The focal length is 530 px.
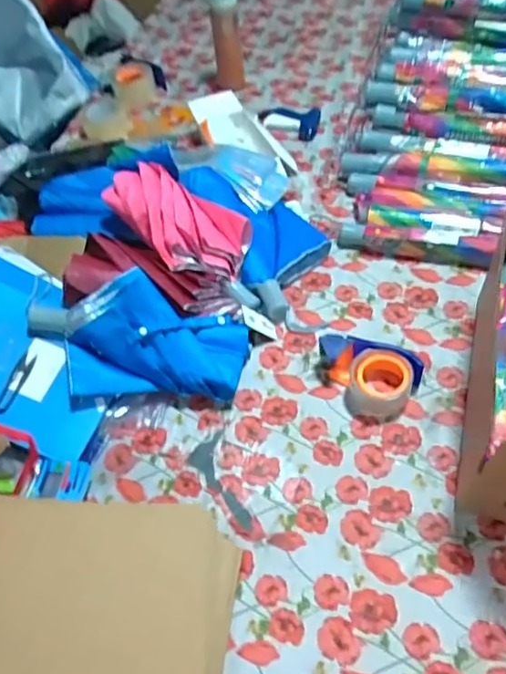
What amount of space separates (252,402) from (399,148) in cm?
56.6

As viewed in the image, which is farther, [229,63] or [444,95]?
[229,63]

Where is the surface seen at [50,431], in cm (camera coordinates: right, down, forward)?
(-29.1, 13.6, 73.4)

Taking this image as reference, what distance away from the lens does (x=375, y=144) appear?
3.348 feet

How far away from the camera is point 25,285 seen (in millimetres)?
850

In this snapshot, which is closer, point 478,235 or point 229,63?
point 478,235

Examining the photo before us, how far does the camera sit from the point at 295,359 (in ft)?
2.72

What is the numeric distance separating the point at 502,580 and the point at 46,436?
0.61 m

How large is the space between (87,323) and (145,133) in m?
0.72

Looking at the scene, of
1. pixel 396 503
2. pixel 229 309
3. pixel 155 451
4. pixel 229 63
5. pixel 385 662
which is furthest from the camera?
pixel 229 63

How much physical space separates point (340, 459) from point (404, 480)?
0.09 meters

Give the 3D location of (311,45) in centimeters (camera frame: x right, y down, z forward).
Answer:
(14.9, -75.4, 143.0)

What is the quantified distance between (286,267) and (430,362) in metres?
0.28

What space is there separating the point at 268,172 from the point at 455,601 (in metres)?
0.79

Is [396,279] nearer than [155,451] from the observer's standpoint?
No

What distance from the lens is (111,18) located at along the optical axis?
1969 millimetres

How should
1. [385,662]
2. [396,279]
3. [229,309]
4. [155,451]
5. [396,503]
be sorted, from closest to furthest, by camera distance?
[385,662], [396,503], [155,451], [229,309], [396,279]

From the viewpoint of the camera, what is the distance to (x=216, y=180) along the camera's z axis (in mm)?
965

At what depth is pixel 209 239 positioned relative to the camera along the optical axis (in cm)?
85.2

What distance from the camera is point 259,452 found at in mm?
732

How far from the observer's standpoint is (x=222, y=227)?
2.884ft

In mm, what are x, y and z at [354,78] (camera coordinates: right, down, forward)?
(238, -608, 1304)

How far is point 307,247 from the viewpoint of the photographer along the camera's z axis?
913 mm
